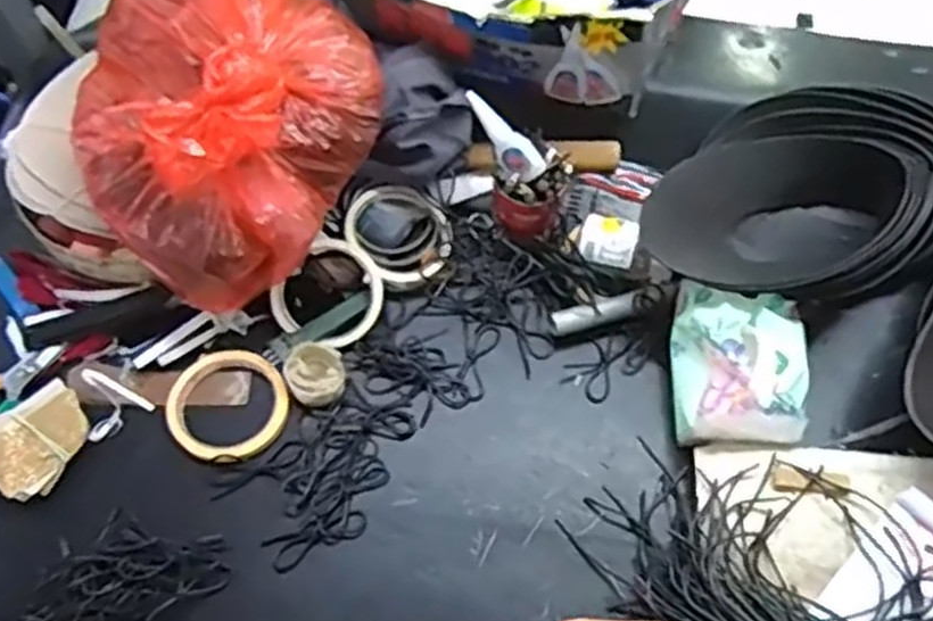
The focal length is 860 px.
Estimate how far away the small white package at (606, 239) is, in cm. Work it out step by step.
Endpoints: (574, 240), (638, 240)
Physical size ≈ 5.6 cm
Size in the image = 638 - 574 = 64 px
Depth = focal length · physical size / size in the image = 860 · 5.6 / 64 = 75.2 cm
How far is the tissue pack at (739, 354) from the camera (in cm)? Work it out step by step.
Endpoints: (693, 283), (693, 445)
Physical size ≈ 13.2 cm
Size in the image = 445 - 283 = 162 px
Depth = focal length · physical size / size in the image = 860 · 13.2 / 162 = 70.1 cm
